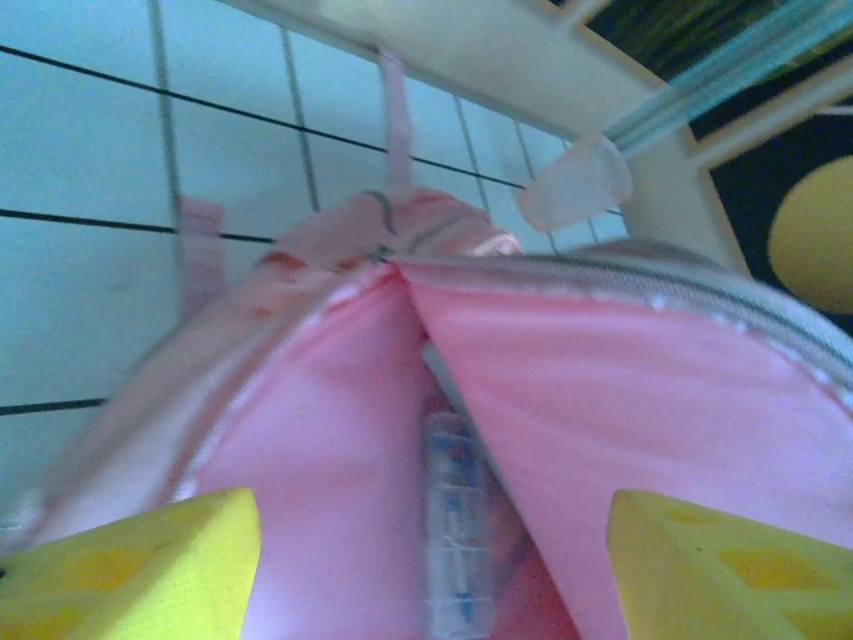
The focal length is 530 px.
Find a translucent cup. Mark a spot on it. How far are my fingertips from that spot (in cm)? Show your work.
Where the fingertips would meet: pixel (431, 514), depth ≈ 9.4 cm
Translucent cup: pixel (573, 187), depth ≈ 51.6 cm
Ahead = object depth - fingertip depth = 51.6 - 9.4 = 42.2 cm
Right of the fingertips ≈ 14.5 cm
Down from the fingertips ≈ -16.7 cm
Straight-line distance = √(ahead² + right² + down²) = √(42.2² + 14.5² + (-16.7)²) = 47.6 cm
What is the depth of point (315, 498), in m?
0.236
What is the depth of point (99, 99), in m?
0.311
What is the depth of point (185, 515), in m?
0.078
